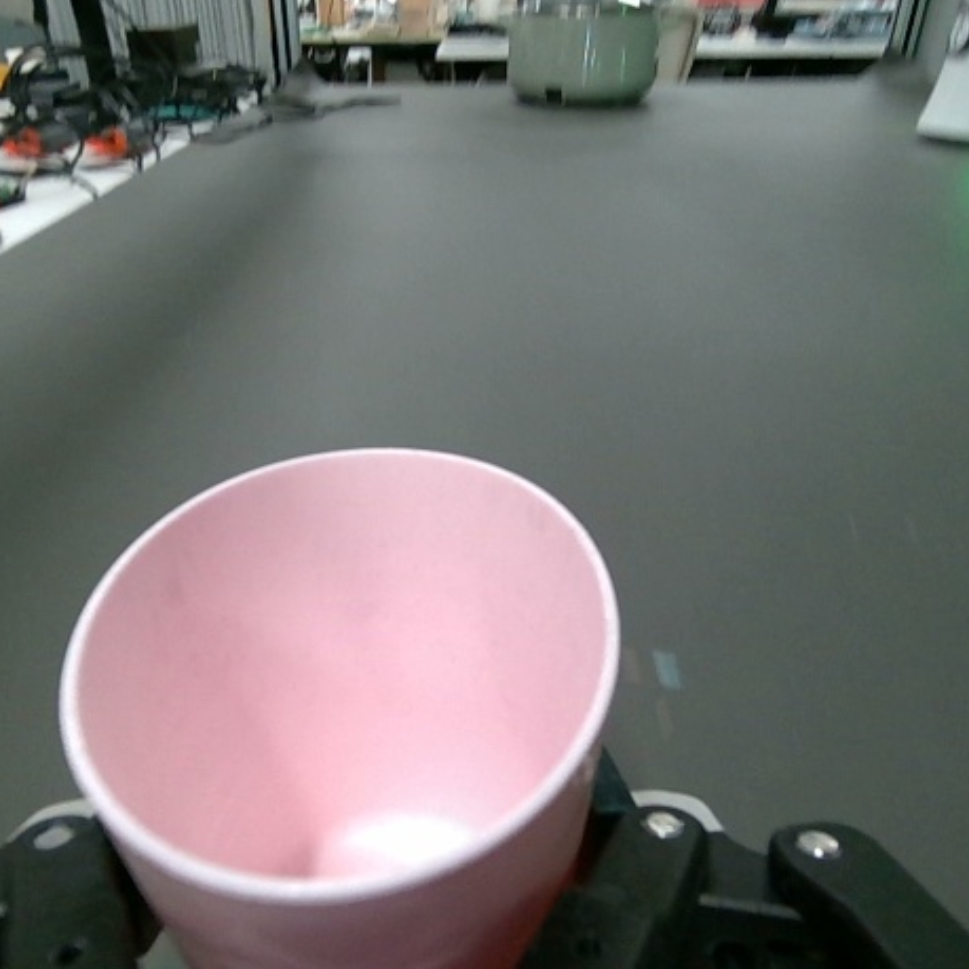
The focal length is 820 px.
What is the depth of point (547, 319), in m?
0.485
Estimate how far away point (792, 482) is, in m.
0.325
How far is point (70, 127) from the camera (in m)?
1.075
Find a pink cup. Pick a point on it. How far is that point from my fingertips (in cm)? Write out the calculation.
Where the fingertips would meet: pixel (388, 780), depth ≈ 16.4 cm
Pink cup: pixel (340, 674), depth ≈ 15.5 cm
Forward = object depth - fingertip depth = 15.5 - 16.4 = -0.9 cm
Right of the fingertips ≈ -0.8 cm
Down from the fingertips ≈ -2.4 cm
Distance = sqrt(forward^2 + right^2 + down^2) = sqrt((-0.9)^2 + (-0.8)^2 + (-2.4)^2) = 2.7 cm
